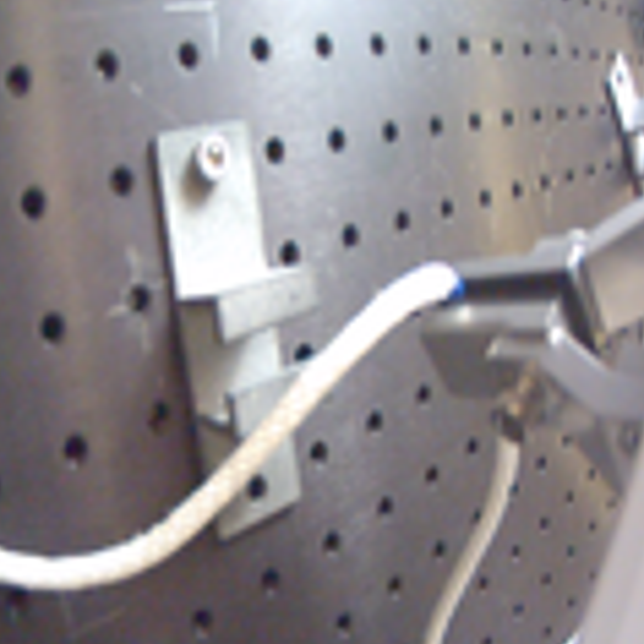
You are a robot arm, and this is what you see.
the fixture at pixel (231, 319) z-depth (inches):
5
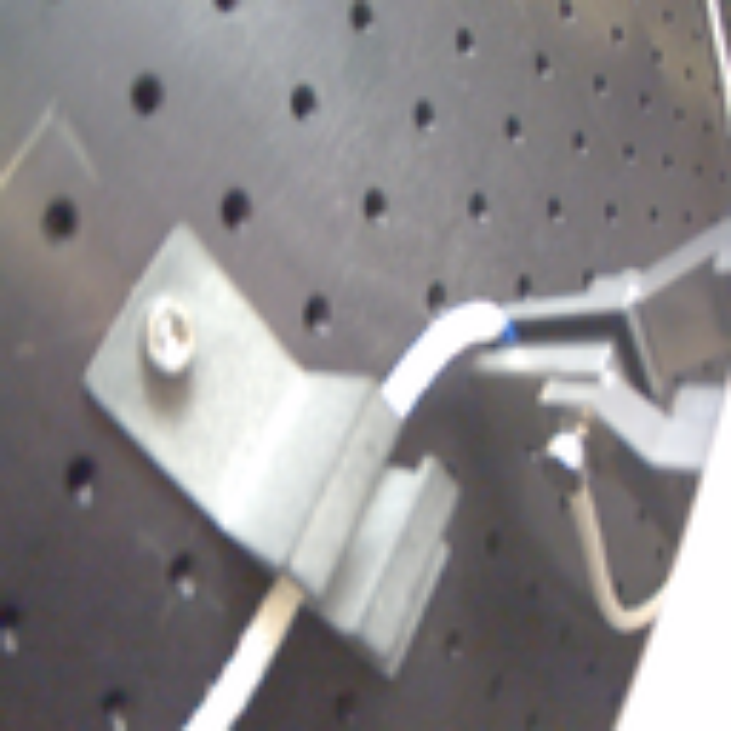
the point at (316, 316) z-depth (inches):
5
